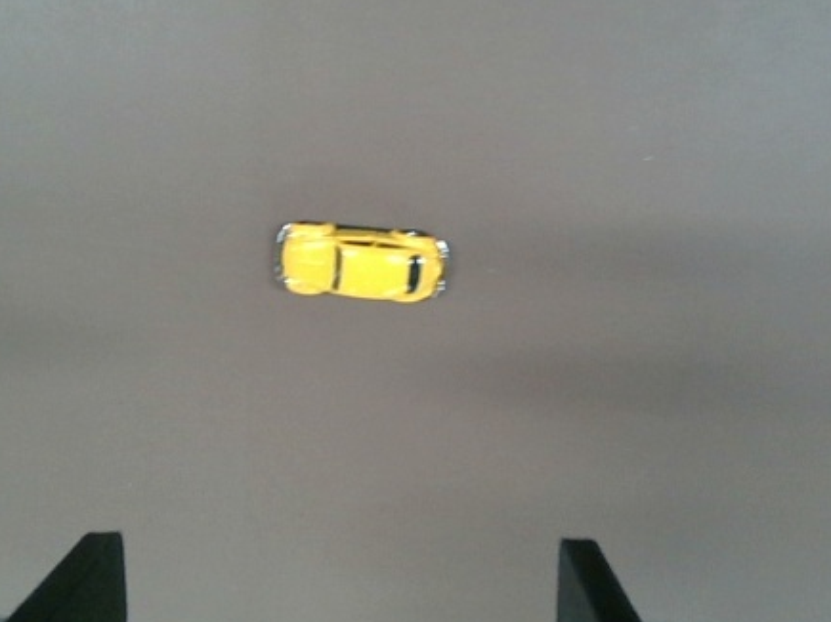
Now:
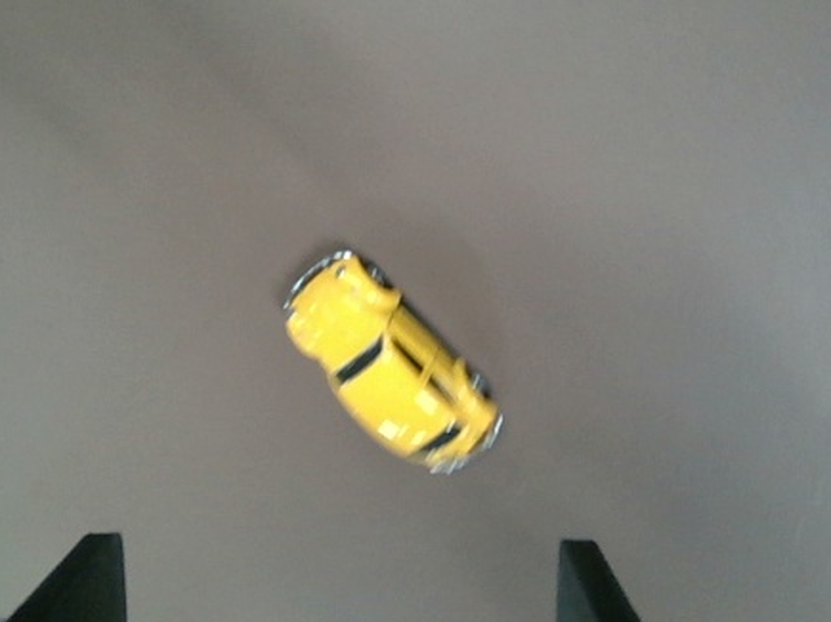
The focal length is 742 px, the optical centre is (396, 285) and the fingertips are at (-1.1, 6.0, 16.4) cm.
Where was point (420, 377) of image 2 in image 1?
[373, 248]
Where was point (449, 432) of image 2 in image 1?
[415, 265]
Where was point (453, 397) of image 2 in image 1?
[403, 245]
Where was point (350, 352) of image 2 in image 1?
[329, 267]
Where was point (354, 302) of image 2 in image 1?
[310, 242]
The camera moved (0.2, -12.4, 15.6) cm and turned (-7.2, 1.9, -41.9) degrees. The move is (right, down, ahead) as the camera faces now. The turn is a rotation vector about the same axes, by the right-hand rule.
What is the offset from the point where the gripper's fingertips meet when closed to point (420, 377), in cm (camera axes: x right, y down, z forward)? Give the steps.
Same point in image 1: (373, 248)
Lens distortion: small
Without the rotation = (373, 248) rotated by (7.2, -1.9, 41.9) degrees = (414, 147)
Shift in y = 147 − 377 = -230 px
Pixels from centre = 147 − 285 = -138 px
Depth = (focal length × move down − pixels from centre × move ahead) ÷ shift = (742 × (-12.4) − (-138) × 15.6) ÷ (-230) = (-9200.8 − (-2152.8)) ÷ (-230) = -7048 ÷ (-230) = 30.6 cm
Right of the camera = (x − centre x) × depth ÷ focal length = (420 − 396) × 30.6 ÷ 742 = 1.0 cm
Down from the camera = (y − centre y) × depth ÷ focal length = (377 − 285) × 30.6 ÷ 742 = 3.8 cm
From the fingertips = (right, down, depth) − fingertips = (1.0, 3.8, 30.6) − (-1.1, 6.0, 16.4) = (2.1, -2.2, 14.2) cm
Would closing now pinch that exact spot? no
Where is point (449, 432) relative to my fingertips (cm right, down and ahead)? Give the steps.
Same point in image 1: (415, 265)
Lens distortion: small
Without the rotation = (415, 265) rotated by (7.2, -1.9, 41.9) degrees = (434, 189)
Shift in y = 189 − 432 = -243 px
Pixels from centre = 189 − 285 = -96 px
Depth = (focal length × move down − pixels from centre × move ahead) ÷ shift = (742 × (-12.4) − (-96) × 15.6) ÷ (-243) = (-9200.8 − (-1497.6)) ÷ (-243) = -7703.2 ÷ (-243) = 31.7 cm
Right of the camera = (x − centre x) × depth ÷ focal length = (449 − 396) × 31.7 ÷ 742 = 2.3 cm
Down from the camera = (y − centre y) × depth ÷ focal length = (432 − 285) × 31.7 ÷ 742 = 6.3 cm
From the fingertips = (right, down, depth) − fingertips = (2.3, 6.3, 31.7) − (-1.1, 6.0, 16.4) = (3.4, 0.3, 15.3) cm
Would closing now pinch that exact spot? no
